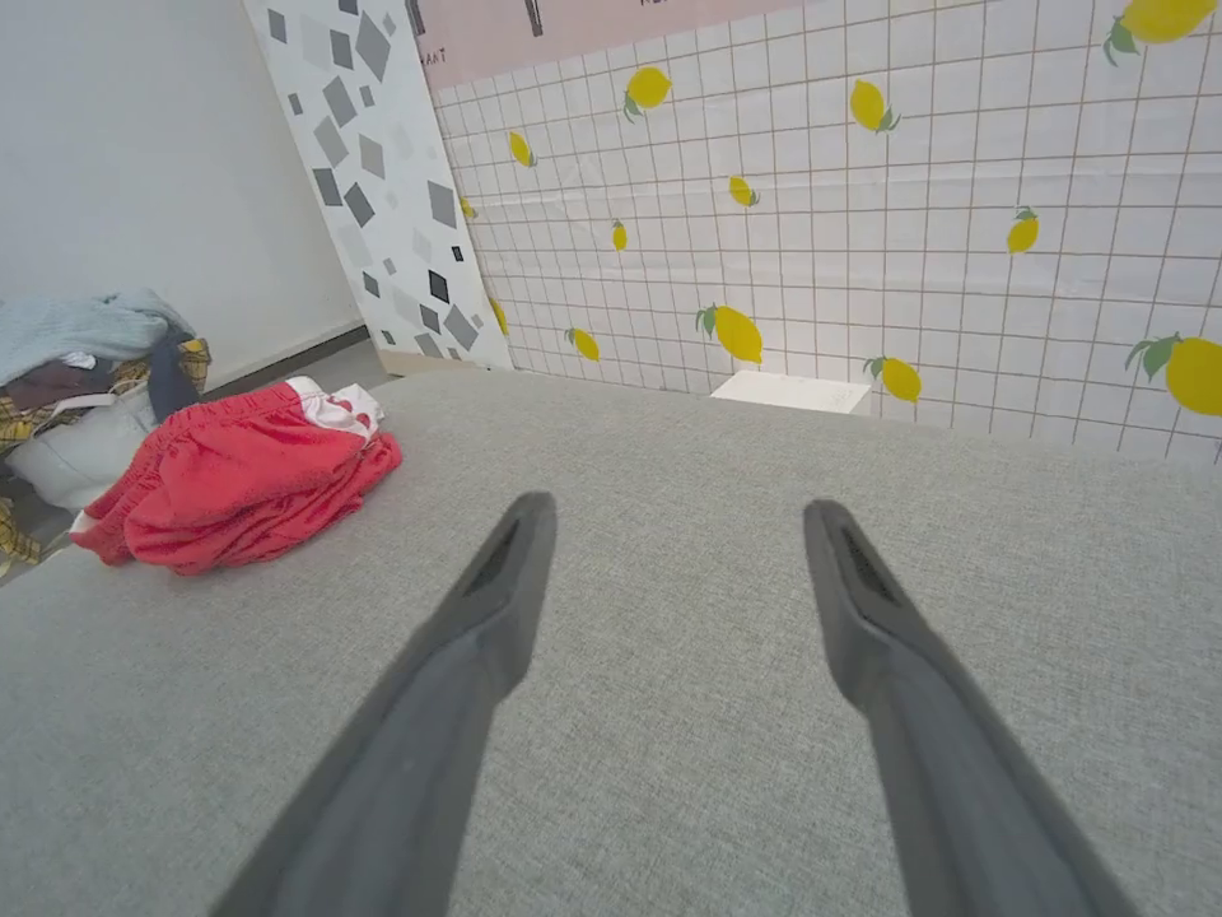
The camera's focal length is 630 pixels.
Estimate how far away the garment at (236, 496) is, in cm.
35.7
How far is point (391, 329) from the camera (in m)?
1.58
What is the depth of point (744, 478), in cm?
34.7
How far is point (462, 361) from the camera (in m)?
1.48
